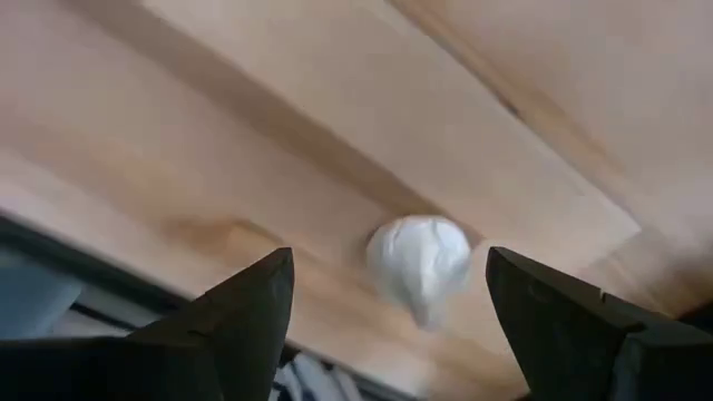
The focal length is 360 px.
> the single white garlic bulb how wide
about 2.9 cm
